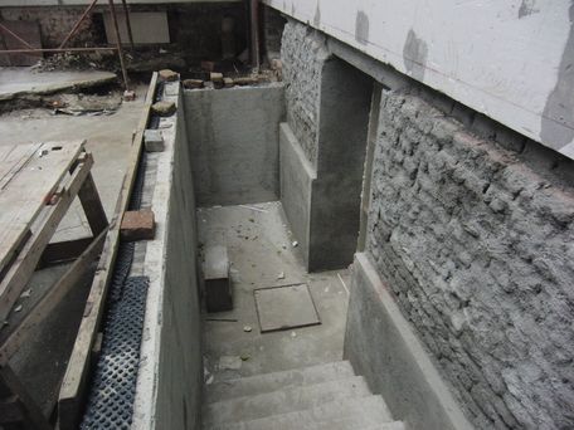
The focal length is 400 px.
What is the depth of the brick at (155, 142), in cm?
250.8
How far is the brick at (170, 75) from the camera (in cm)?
413.0
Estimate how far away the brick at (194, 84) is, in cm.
453.8
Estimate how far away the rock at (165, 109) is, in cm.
306.9
